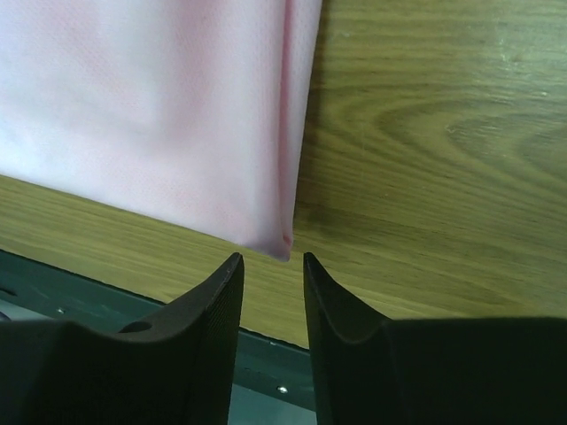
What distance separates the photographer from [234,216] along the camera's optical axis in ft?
0.480

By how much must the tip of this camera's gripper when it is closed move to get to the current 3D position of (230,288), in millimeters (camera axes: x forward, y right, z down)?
(-36, -12, 4)

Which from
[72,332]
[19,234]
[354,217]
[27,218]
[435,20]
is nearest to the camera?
[72,332]

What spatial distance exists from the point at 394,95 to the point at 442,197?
0.042m

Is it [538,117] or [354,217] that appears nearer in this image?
[538,117]

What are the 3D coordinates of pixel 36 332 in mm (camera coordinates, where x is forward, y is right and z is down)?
(34, -24, 12)

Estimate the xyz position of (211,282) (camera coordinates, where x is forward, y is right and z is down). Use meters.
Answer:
(0.110, -0.024, 0.021)

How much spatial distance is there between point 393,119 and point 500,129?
1.18 inches

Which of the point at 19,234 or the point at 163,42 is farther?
the point at 19,234

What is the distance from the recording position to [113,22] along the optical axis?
0.368 feet

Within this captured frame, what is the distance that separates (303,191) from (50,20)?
0.352ft

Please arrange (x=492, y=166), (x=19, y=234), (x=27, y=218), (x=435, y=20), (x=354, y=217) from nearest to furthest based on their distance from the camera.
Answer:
1. (x=435, y=20)
2. (x=492, y=166)
3. (x=354, y=217)
4. (x=27, y=218)
5. (x=19, y=234)

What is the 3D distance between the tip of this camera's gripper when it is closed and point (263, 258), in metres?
0.036

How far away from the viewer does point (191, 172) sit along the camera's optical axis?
0.466ft

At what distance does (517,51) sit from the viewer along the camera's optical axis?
0.085 meters

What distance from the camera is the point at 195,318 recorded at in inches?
3.19

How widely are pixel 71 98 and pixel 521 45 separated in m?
0.156

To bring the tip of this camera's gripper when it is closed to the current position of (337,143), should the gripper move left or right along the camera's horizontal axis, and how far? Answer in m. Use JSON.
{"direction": "right", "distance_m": 0.024}

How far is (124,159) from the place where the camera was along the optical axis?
0.152m

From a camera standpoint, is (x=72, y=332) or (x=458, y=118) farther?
(x=458, y=118)

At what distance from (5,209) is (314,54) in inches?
9.86

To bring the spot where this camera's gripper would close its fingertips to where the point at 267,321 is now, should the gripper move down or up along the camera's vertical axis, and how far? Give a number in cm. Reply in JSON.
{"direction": "down", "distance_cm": 5.4}

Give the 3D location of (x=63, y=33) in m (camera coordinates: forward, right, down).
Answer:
(0.120, -0.078, -0.063)

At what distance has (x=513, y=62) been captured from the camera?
0.087 metres

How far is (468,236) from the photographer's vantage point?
131 millimetres

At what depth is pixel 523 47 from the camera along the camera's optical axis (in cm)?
8.4

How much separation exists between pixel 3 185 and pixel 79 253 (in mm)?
65
